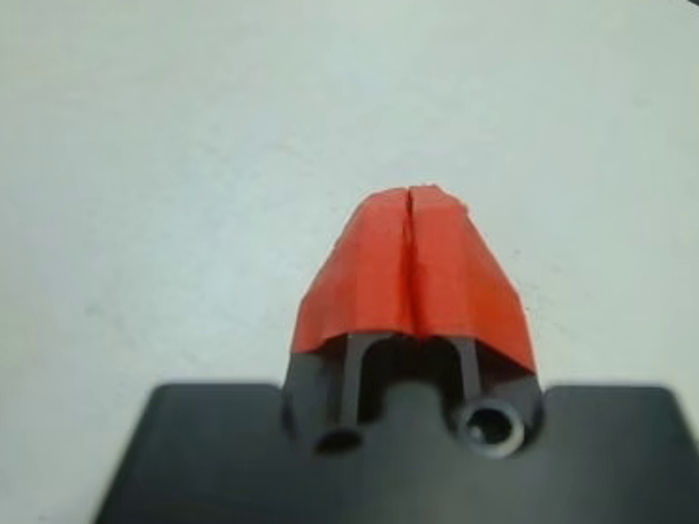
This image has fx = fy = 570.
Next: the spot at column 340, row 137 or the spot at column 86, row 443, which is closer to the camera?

That would be the spot at column 86, row 443.

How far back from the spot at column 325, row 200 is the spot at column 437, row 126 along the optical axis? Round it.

Roughly 5 cm farther from the camera.

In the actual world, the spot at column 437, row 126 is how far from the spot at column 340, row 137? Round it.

Looks like 5 cm.

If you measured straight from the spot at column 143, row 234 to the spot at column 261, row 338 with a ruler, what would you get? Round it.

6 cm or so.

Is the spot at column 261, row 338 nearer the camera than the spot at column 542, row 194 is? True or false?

true

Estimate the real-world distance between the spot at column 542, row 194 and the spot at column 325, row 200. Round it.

Estimated: 10 cm.

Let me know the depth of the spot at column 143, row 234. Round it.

The camera is 21 cm from the spot at column 143, row 234.

